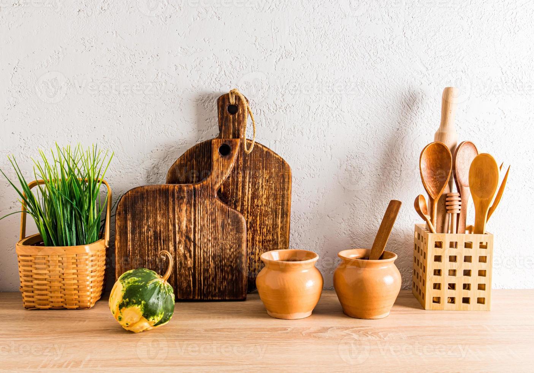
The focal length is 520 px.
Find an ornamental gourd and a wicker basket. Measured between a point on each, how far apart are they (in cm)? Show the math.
Ornamental gourd: at (143, 298), depth: about 69.2 cm
Wicker basket: at (61, 268), depth: about 76.6 cm
Gap across the image: about 14.2 cm
Depth gap = 76.6 - 69.2 = 7.4 cm
Total distance = sqrt(gap across the image^2 + depth gap^2) = sqrt(14.2^2 + 7.4^2) = 16.0 cm
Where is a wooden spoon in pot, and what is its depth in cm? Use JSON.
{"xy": [463, 177], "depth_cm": 81.4}
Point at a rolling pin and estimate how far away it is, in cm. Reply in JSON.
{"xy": [451, 143], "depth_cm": 82.0}
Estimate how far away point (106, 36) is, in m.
0.842
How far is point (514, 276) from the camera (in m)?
0.894
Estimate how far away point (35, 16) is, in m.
0.837
